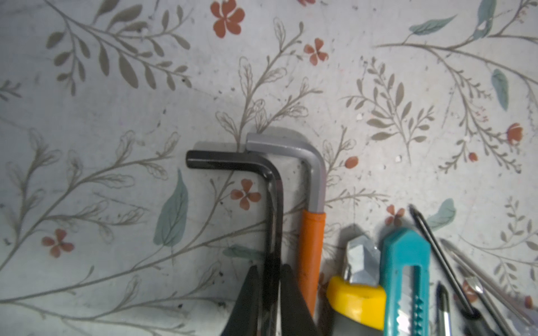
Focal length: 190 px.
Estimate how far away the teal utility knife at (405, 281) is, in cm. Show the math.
True span ≈ 2.5 cm
Edges: (380, 281), (428, 282)
Span in the image = √((428 − 380)² + (282 − 281)²) = 48 px
Depth = focal length × true span ÷ span in the image = 190 × 2.5 ÷ 48 = 9.9 cm
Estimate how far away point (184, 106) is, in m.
0.09
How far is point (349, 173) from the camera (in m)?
0.10
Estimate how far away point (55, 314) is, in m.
0.09
